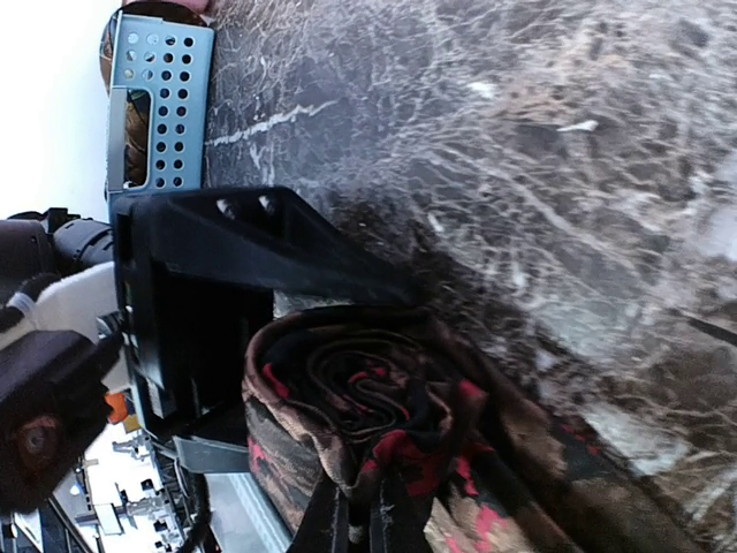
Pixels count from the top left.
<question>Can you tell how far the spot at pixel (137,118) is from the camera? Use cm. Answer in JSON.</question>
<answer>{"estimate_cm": 26.5}</answer>
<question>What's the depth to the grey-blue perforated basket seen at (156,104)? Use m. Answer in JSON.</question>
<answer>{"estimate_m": 0.264}</answer>
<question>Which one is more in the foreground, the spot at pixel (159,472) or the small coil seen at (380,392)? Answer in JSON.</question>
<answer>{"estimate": "small coil seen at (380,392)"}</answer>
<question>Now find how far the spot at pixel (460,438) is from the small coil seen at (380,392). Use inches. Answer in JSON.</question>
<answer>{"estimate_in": 0.9}</answer>
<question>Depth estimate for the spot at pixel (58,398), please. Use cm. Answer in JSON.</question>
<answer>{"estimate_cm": 8.3}</answer>
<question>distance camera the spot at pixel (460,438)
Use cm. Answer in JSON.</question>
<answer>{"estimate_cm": 9.1}</answer>
